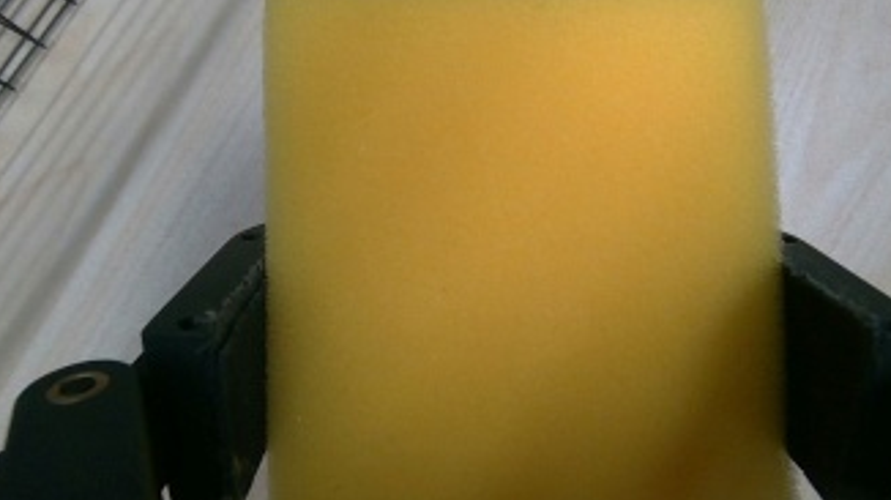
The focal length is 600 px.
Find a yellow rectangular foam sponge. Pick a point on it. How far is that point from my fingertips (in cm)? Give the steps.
Where the fingertips would meet: pixel (507, 255), depth ≈ 11.4 cm
Yellow rectangular foam sponge: pixel (523, 225), depth ≈ 7.4 cm
Forward = object depth - fingertip depth = 7.4 - 11.4 = -4.0 cm
Right of the fingertips ≈ -0.1 cm
Down from the fingertips ≈ -0.6 cm
Straight-line distance = sqrt(forward^2 + right^2 + down^2) = sqrt((-4.0)^2 + (-0.1)^2 + (-0.6)^2) = 4.0 cm
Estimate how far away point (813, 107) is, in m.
0.164
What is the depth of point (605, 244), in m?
0.075
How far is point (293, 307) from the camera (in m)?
0.077
